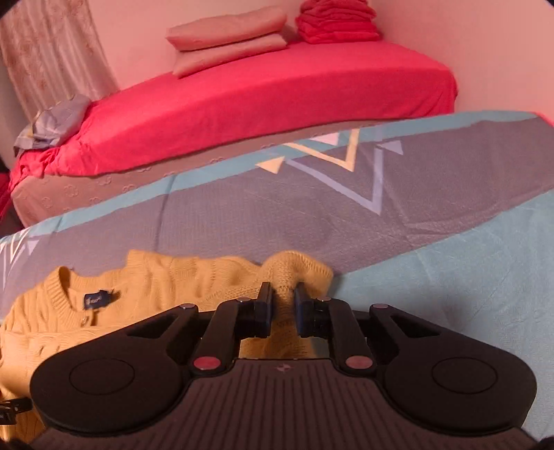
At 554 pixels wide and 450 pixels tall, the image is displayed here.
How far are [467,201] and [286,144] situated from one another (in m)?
0.239

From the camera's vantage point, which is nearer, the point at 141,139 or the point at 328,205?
the point at 328,205

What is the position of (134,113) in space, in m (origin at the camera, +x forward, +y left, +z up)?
(0.703, 0.488, 0.381)

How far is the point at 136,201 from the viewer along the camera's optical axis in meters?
0.330

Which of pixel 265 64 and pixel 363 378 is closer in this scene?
pixel 363 378

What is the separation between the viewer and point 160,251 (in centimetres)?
26.0

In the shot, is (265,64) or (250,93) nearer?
(250,93)

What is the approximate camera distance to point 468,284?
17.8cm

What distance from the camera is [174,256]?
9.24 inches

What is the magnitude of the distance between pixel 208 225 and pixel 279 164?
0.113 m

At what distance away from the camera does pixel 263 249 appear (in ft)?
0.784

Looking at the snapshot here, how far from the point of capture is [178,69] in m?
0.871

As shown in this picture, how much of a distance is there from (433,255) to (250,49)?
1.034 metres

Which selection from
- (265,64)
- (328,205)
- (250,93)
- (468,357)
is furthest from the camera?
(265,64)

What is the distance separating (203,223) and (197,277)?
0.256 ft

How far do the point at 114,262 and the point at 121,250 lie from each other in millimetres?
18

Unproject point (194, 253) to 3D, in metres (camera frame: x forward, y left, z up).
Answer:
(0.250, 0.087, -0.026)

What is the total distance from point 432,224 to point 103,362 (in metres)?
0.262

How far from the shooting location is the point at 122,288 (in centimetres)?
23.3

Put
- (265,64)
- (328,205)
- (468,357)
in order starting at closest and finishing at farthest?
(468,357) → (328,205) → (265,64)

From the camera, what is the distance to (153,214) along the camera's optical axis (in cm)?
30.2

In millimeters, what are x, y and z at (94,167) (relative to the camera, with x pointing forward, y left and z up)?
(688, 625, 203)

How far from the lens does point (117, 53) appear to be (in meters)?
0.907
